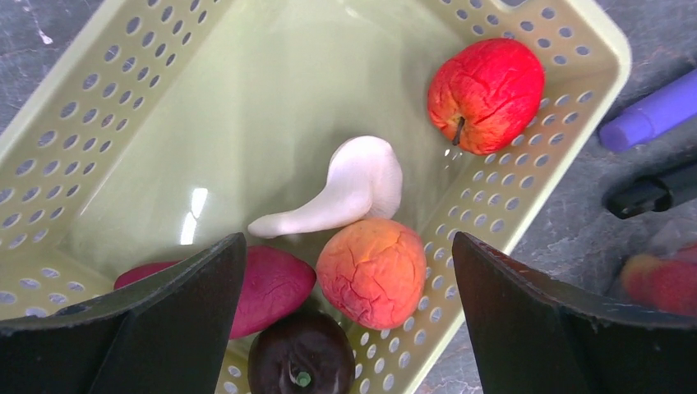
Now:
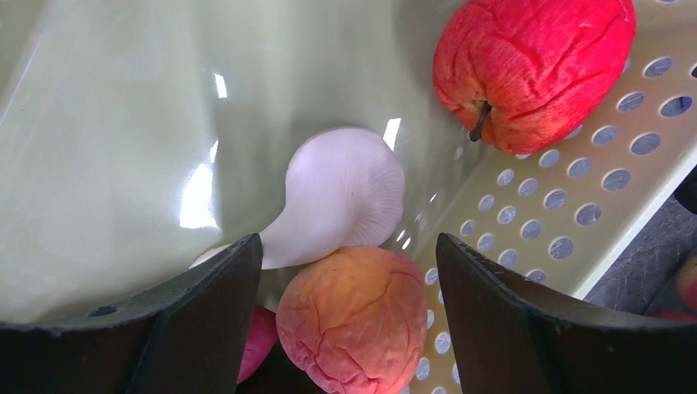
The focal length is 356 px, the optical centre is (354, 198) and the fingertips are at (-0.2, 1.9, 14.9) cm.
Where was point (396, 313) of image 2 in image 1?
[405, 255]
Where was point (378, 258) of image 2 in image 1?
[390, 223]
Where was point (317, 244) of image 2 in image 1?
[349, 212]
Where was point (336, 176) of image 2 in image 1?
[362, 166]
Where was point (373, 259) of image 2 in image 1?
[387, 223]
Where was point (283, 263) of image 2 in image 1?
[323, 228]
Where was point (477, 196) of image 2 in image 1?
[459, 191]
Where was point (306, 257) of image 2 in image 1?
[339, 222]
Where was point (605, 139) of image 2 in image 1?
[536, 141]
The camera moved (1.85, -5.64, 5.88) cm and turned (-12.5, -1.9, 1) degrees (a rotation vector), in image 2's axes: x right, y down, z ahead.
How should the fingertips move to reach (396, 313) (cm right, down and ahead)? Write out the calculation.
In image 1: (405, 255)
Lens distortion: small
Corrected for the turn = (405, 255) rotated by (12.5, 1.9, -1) degrees = (417, 176)
Shift in y = 176 − 313 = -137 px
Pixels from centre = 176 − 198 = -22 px
Depth = (focal length × move down − pixels from centre × move ahead) / shift = (356 × (-5.64) − (-22) × 5.88) / (-137) = (-2007.84 − (-129.36)) / (-137) = -1878.48 / (-137) = 13.7 cm
Right of the camera = (x − centre x) × depth / focal length = (396 − 354) × 13.7 / 356 = 1.6 cm
Down from the camera = (y − centre y) × depth / focal length = (313 − 198) × 13.7 / 356 = 4.4 cm
Offset = (right, down, depth) − fingertips = (1.6, 4.4, 13.7) − (-0.2, 1.9, 14.9) = (1.8, 2.5, -1.2) cm
Between the fingers? maybe
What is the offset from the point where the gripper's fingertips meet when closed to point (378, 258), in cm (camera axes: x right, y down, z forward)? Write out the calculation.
In image 1: (390, 223)
Lens distortion: small
Corrected for the turn = (390, 223) rotated by (12.5, 1.9, -1) degrees = (402, 144)
Shift in y = 144 − 258 = -114 px
Pixels from centre = 144 − 198 = -54 px
Depth = (focal length × move down − pixels from centre × move ahead) / shift = (356 × (-5.64) − (-54) × 5.88) / (-114) = (-2007.84 − (-317.52)) / (-114) = -1690.32 / (-114) = 14.8 cm
Right of the camera = (x − centre x) × depth / focal length = (378 − 354) × 14.8 / 356 = 1.0 cm
Down from the camera = (y − centre y) × depth / focal length = (258 − 198) × 14.8 / 356 = 2.5 cm
Offset = (right, down, depth) − fingertips = (1.0, 2.5, 14.8) − (-0.2, 1.9, 14.9) = (1.2, 0.6, -0.1) cm
Between the fingers? yes
